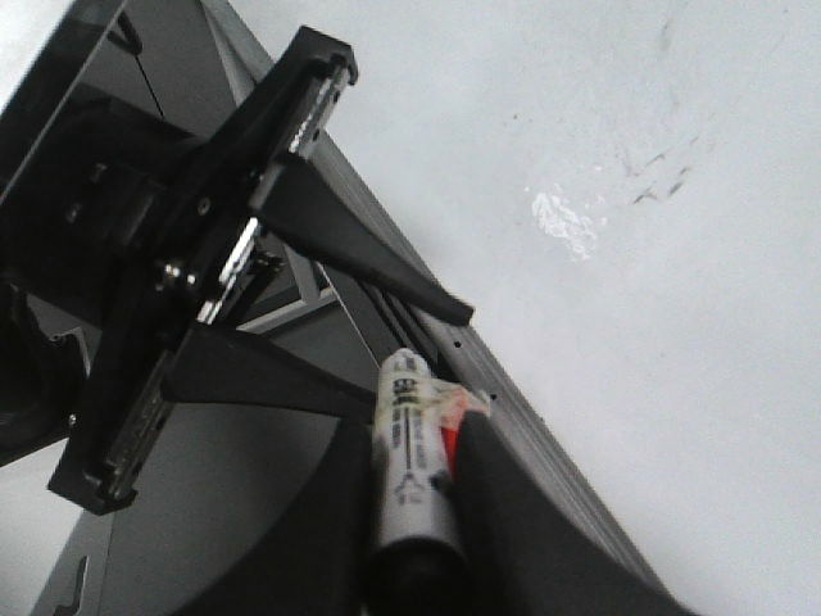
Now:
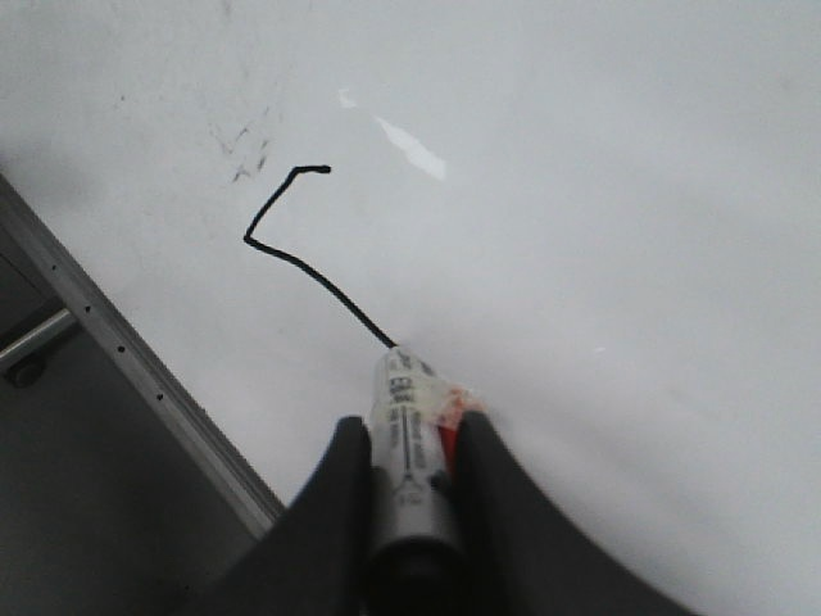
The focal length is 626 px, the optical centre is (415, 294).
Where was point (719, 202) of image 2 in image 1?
out of view
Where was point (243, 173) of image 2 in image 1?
[647, 196]
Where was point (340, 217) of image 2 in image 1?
[772, 250]
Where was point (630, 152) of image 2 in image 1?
out of view
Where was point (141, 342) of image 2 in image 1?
[479, 341]
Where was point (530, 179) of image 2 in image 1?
out of view
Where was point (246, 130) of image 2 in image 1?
[662, 155]
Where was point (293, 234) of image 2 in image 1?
[701, 260]
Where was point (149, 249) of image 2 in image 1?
[511, 256]
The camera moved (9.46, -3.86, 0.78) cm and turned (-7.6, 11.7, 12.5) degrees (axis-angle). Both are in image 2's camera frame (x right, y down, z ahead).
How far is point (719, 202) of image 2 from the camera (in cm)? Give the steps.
Match in image 1: out of view, so can't triangulate
Depth: about 16.2 cm
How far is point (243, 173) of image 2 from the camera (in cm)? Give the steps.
Match in image 1: (647, 196)
Lens distortion: small
Without the rotation = (647, 196) rotated by (7.6, -11.7, -12.5) degrees = (481, 82)
Shift in x = 481 - 243 = 238 px
Pixels from centre = 481 - 415 = 66 px
Depth = (focal length * move right - pixels from centre * move ahead) / shift = (626 * 9.46 - 66 * 0.78) / 238 = (5921.96 - 51.48) / 238 = 5870.48 / 238 = 24.7 cm
